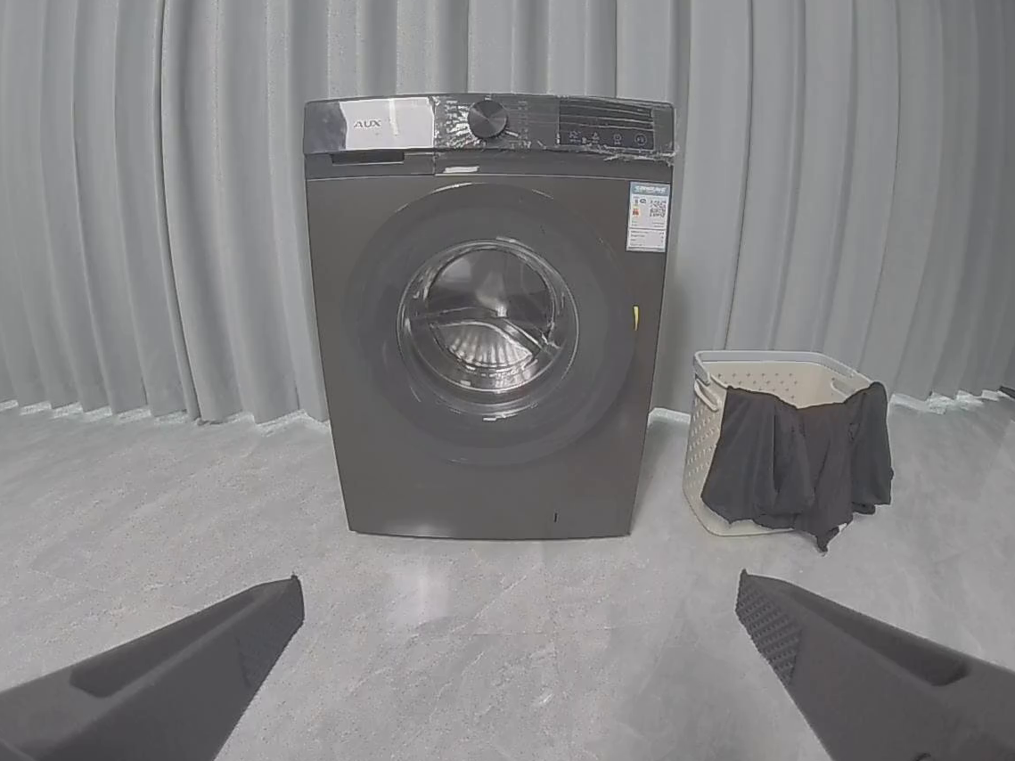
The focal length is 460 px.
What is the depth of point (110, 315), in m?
1.26
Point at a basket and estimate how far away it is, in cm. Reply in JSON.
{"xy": [805, 378], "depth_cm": 106.1}
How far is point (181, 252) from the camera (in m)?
1.18
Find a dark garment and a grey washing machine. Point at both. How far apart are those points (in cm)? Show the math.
Dark garment: at (810, 468), depth ≈ 79.7 cm
Grey washing machine: at (484, 235), depth ≈ 73.4 cm
Offset in the image plane ≈ 75.5 cm
Depth offset = 79.7 − 73.4 = 6.3 cm
Total distance = √(offset in the image plane² + depth offset²) = √(75.5² + 6.3²) = 75.8 cm
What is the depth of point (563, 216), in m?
0.72
